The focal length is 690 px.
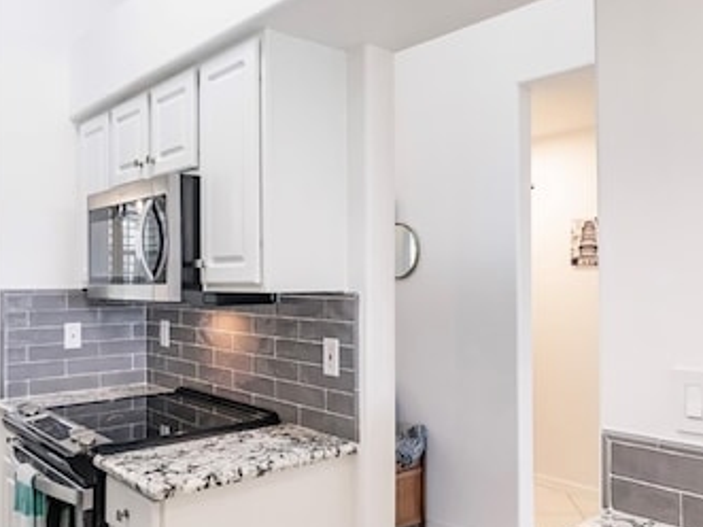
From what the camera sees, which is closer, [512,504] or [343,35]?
[343,35]

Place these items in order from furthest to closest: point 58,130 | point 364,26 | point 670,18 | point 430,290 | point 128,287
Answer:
point 430,290, point 58,130, point 128,287, point 364,26, point 670,18

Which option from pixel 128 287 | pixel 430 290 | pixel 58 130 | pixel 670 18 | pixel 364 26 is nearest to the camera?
pixel 670 18

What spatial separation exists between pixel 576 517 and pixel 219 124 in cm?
306

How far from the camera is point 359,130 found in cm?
215

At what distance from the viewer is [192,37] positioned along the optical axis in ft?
7.14

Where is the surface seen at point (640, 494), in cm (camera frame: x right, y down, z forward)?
(58, 46, 133)

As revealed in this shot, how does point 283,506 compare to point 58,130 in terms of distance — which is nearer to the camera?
point 283,506

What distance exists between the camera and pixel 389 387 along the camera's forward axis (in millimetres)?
2159

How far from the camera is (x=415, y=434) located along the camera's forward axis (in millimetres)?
3682

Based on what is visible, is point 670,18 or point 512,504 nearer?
point 670,18

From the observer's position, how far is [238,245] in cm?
210

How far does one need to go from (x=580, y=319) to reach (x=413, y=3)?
3.08 m

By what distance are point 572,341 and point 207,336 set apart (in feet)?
8.35

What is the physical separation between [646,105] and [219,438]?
1560mm

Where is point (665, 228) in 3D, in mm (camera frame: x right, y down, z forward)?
(622, -69, 1317)

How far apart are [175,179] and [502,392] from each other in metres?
1.93

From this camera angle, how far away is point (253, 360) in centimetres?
256

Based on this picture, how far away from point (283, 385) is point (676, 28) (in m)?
1.66

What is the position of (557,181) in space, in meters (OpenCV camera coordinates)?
(1.38, -0.54, 4.49)

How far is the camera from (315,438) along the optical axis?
2159 mm

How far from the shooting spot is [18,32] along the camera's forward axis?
9.60 ft

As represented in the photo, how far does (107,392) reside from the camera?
3.04 m
